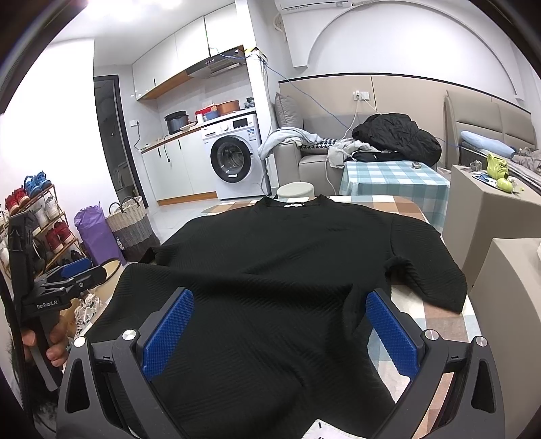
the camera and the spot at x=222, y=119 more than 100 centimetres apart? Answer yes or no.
yes
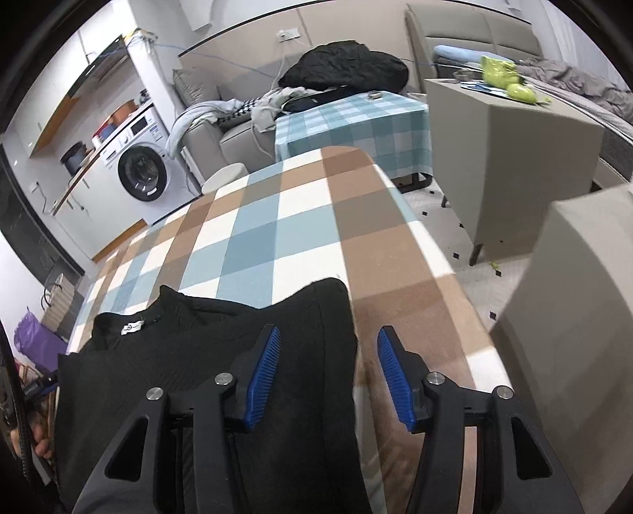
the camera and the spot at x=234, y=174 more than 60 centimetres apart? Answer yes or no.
yes
